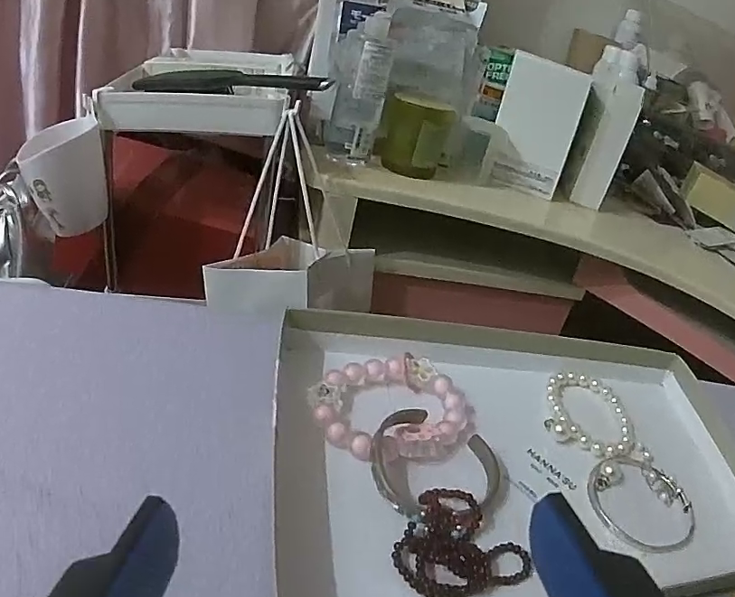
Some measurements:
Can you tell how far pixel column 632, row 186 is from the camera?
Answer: 33.8 in
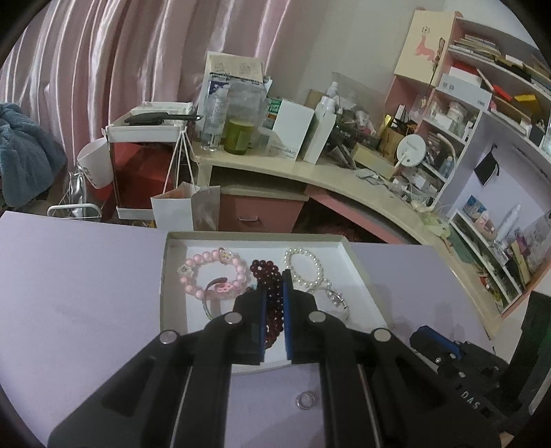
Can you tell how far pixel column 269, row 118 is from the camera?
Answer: 24.5 in
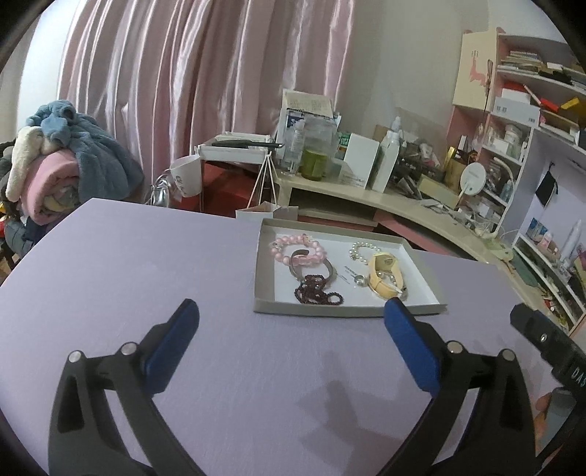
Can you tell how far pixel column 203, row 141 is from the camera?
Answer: 35.9 in
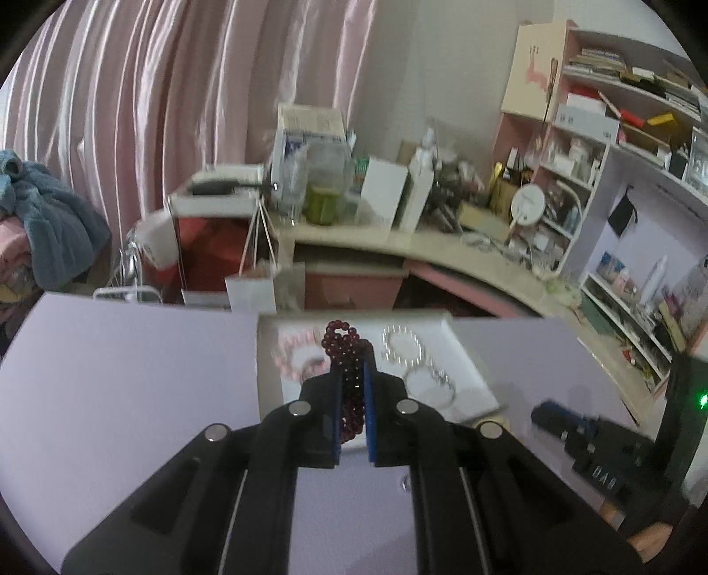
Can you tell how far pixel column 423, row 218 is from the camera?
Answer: 36.5 in
